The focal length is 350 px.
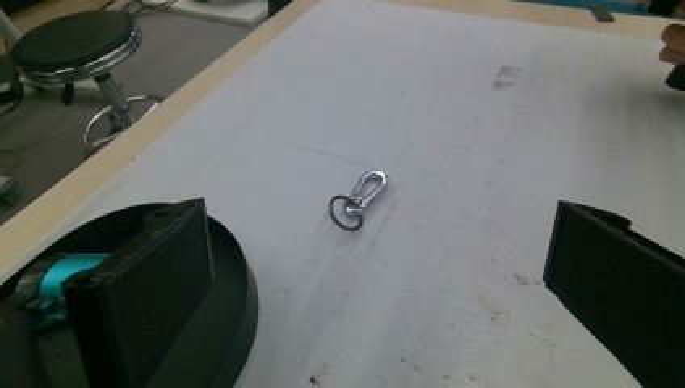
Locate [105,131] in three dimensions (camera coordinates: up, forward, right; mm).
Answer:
(232, 1303, -888)

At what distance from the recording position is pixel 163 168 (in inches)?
12.48

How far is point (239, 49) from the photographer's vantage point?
49.2cm

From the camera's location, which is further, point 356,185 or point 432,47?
point 432,47

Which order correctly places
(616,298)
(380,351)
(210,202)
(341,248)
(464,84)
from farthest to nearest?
(464,84) → (210,202) → (341,248) → (380,351) → (616,298)

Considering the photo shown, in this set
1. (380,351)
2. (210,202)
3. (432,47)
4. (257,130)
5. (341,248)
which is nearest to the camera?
(380,351)

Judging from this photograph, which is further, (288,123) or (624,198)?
(288,123)

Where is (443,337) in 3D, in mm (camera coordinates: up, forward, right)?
(-86, 209, 60)

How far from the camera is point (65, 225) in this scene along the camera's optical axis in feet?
0.93

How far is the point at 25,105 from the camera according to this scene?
1.57 meters

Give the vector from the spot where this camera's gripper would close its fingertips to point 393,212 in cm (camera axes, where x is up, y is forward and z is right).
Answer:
(-0.7, 15.6, 2.9)

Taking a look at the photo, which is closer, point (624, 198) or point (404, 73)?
point (624, 198)

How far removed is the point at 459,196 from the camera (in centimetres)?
27.6

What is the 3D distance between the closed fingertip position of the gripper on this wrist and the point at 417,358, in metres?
0.13

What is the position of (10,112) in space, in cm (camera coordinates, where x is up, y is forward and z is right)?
(35.9, 153.8, -146.7)

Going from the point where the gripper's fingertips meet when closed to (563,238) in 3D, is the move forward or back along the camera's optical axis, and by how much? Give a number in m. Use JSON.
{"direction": "back", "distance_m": 0.037}

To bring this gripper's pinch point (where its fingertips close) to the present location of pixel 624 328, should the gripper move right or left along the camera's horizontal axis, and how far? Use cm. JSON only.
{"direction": "right", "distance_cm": 4.2}

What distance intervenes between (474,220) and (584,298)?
195mm

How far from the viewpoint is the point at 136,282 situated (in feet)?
0.20

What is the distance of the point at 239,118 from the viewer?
0.36m

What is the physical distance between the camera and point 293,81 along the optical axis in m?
0.40

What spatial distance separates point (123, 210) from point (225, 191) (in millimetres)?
75

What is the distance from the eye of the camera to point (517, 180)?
0.28 m

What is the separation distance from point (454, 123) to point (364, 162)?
0.10 metres

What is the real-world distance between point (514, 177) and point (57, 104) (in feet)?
6.39

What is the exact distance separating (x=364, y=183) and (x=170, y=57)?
1865mm

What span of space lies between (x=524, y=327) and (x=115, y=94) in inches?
50.70
